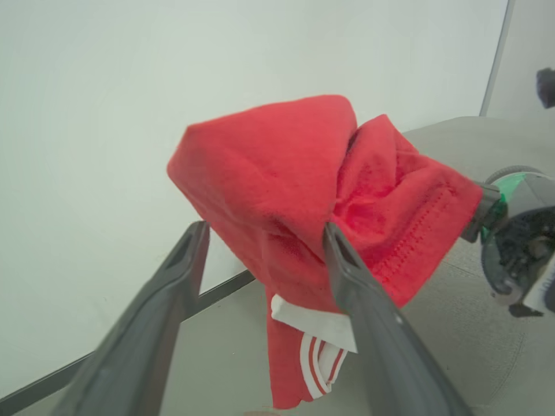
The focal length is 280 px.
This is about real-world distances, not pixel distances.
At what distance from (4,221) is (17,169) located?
89mm

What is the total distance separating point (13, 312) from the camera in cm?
46.6

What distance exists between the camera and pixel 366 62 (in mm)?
833

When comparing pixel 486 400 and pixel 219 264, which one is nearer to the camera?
pixel 486 400

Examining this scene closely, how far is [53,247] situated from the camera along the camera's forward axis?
0.478 metres

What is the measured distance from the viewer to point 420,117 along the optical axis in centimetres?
115.8

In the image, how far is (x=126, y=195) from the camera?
536mm

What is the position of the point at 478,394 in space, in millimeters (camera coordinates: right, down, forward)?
(291, 269, 395)

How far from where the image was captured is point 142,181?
0.546 m

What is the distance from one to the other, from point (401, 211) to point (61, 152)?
51.9 centimetres

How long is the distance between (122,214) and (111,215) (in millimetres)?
21

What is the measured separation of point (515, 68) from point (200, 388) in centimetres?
155.6

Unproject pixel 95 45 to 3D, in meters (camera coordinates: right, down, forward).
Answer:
(-0.283, -0.253, 0.426)

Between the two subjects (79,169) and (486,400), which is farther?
(79,169)

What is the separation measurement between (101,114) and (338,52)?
590 mm

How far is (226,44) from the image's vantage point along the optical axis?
56.0 centimetres

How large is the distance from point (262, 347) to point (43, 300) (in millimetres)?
472

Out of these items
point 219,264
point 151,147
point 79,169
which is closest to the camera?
point 79,169

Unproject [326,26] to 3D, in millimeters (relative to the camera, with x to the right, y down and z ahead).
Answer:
(119, -437, 695)

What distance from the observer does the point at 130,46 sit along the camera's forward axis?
456 millimetres

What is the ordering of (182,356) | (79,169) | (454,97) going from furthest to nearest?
1. (454,97)
2. (182,356)
3. (79,169)

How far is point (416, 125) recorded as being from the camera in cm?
116.5

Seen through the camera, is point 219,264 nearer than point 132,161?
No
